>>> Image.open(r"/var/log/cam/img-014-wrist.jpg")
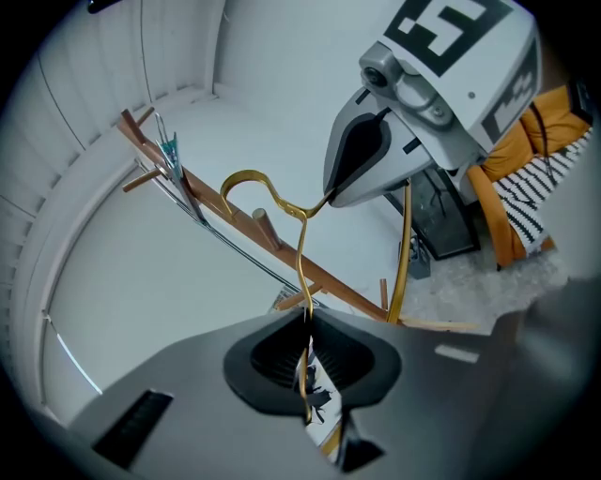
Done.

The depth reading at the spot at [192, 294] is 29 inches.
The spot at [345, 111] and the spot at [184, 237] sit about 43 inches from each other.
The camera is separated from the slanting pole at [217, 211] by 9 inches.
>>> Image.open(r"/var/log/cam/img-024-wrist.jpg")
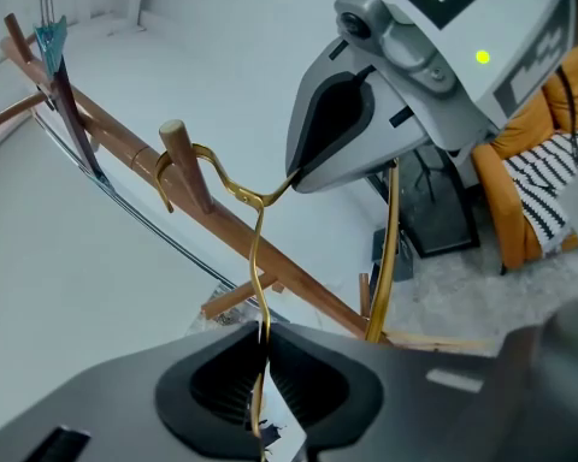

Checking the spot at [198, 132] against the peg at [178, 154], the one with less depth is the peg at [178, 154].
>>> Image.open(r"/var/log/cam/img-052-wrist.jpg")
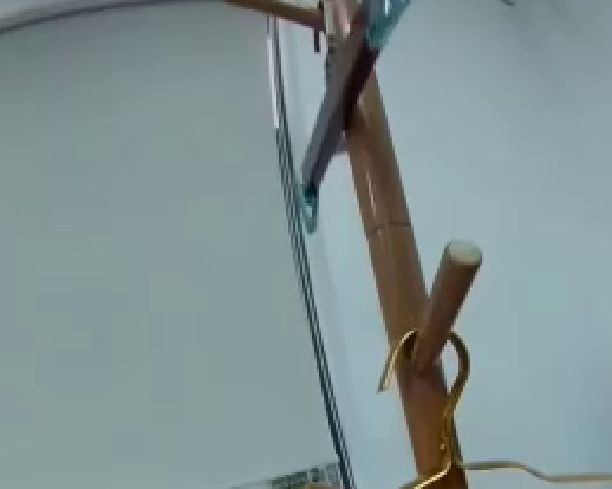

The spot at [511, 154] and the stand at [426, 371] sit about 43 inches from each other.
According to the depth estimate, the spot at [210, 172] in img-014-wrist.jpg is 31 inches from the camera.
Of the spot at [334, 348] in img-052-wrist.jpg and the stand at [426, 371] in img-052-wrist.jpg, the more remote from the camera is the spot at [334, 348] in img-052-wrist.jpg.
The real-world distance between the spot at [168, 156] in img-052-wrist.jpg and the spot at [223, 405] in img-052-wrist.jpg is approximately 28 inches.
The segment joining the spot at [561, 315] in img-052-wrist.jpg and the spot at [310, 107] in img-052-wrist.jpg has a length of 36 inches.
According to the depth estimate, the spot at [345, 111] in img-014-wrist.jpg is 4 inches from the camera.
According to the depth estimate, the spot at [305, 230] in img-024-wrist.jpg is 40 inches from the camera.
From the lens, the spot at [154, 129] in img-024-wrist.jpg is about 25 inches away.
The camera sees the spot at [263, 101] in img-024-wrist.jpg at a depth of 42 inches.
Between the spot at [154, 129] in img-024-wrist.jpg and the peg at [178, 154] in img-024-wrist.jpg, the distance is 34 inches.
